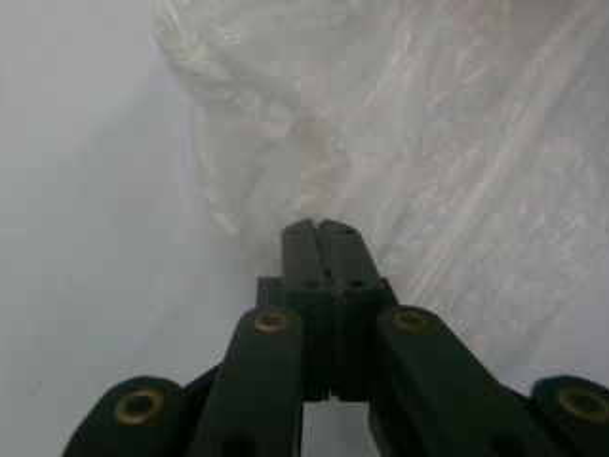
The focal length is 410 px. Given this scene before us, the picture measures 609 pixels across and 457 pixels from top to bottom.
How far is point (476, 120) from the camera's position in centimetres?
14.3

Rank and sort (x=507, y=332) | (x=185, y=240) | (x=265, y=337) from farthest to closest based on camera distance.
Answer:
(x=185, y=240), (x=507, y=332), (x=265, y=337)

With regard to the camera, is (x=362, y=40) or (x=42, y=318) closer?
(x=42, y=318)

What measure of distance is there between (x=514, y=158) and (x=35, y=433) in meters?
0.168

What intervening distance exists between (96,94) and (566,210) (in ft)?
0.560

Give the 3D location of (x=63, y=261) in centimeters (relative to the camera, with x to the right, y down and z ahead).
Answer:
(-8.1, 1.1, 13.4)

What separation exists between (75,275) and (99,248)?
0.012 metres

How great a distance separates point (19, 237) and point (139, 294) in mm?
50

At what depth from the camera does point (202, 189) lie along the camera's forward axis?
0.443ft

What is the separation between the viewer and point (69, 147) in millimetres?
150

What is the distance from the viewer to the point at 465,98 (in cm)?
14.7

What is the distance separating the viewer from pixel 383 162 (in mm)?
132

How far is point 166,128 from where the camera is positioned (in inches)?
6.05

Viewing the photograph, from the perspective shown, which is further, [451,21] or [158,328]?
[451,21]

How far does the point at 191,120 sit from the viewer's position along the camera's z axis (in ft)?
0.500

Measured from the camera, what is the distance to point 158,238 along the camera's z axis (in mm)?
137

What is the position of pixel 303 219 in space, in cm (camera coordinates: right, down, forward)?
(-0.1, -0.3, 12.3)

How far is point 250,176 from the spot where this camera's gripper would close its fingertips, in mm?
35

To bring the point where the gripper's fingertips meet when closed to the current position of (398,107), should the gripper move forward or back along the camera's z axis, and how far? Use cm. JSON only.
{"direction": "forward", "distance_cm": 3.0}

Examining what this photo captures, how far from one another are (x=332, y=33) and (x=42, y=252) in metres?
0.132

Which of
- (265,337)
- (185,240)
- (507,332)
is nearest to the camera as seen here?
(265,337)

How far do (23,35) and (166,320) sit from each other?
5.69 inches

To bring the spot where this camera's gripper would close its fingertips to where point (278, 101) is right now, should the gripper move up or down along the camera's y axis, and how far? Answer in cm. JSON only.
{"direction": "up", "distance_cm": 5.1}

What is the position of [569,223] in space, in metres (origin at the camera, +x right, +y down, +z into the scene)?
(0.076, -0.001, 0.123)

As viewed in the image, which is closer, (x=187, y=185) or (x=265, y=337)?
(x=265, y=337)

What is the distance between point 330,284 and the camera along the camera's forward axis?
86 mm

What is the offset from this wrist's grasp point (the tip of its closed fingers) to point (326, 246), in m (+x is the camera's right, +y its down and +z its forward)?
(0.003, -0.003, -0.017)
